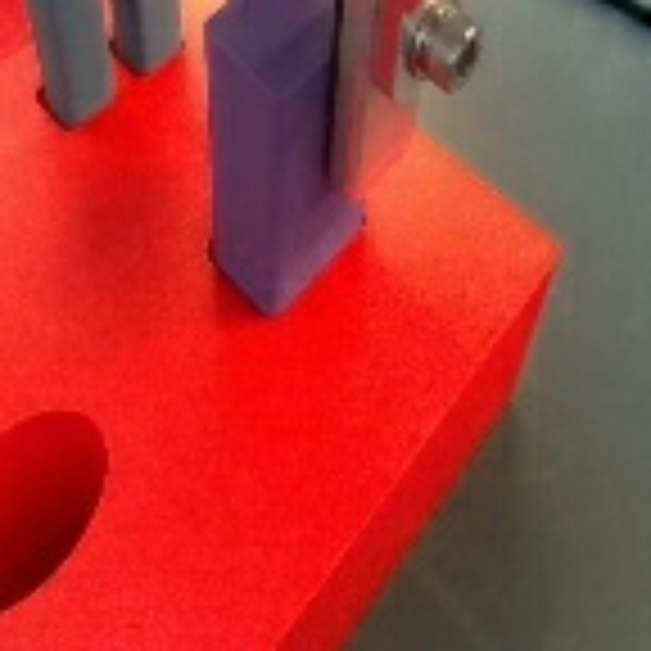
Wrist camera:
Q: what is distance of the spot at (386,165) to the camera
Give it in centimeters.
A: Roughly 14.2cm.
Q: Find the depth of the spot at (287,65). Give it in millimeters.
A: Approximately 126mm.
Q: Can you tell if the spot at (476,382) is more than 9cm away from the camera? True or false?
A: true
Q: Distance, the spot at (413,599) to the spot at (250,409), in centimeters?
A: The distance is about 6.2cm.
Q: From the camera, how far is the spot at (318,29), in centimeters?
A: I'd say 13.0cm.
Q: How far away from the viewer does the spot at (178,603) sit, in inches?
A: Depth: 5.2in.
